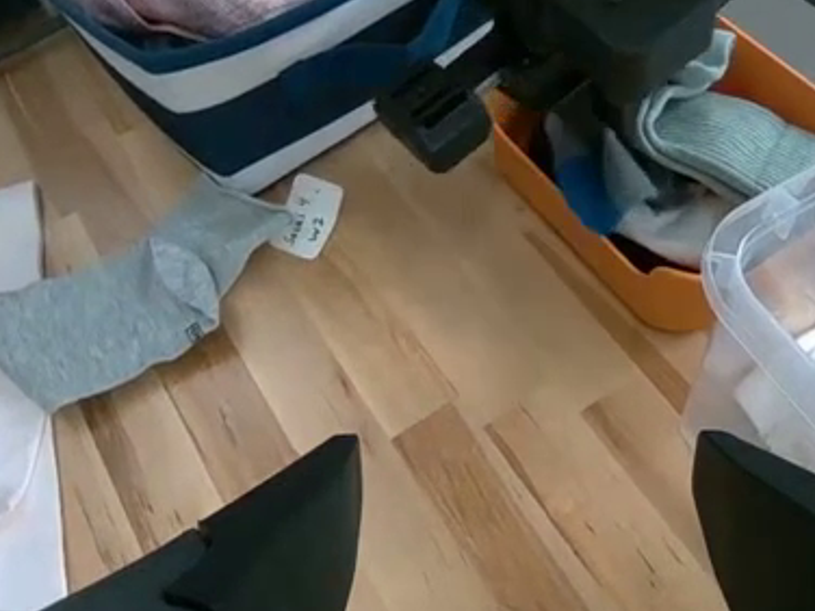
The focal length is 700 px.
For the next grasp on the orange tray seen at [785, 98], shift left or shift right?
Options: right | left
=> right
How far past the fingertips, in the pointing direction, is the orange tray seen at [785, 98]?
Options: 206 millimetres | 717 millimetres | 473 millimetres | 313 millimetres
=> 313 millimetres
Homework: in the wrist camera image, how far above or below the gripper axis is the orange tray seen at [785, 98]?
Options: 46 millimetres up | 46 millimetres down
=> 46 millimetres up
